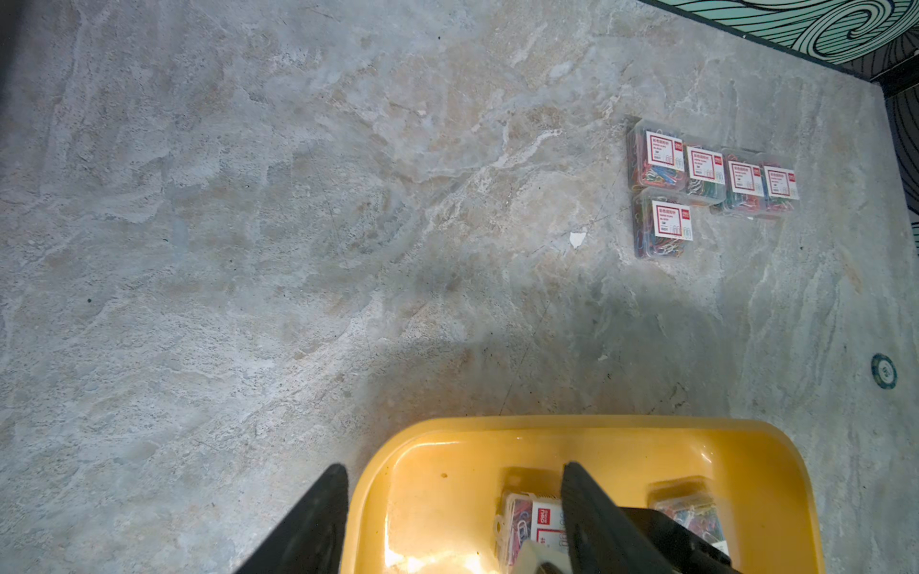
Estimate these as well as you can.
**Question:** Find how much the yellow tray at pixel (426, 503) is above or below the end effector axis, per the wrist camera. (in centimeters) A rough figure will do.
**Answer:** down: 15 cm

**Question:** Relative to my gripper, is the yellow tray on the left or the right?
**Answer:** left

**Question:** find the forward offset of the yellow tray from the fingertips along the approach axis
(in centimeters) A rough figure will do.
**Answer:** 9 cm

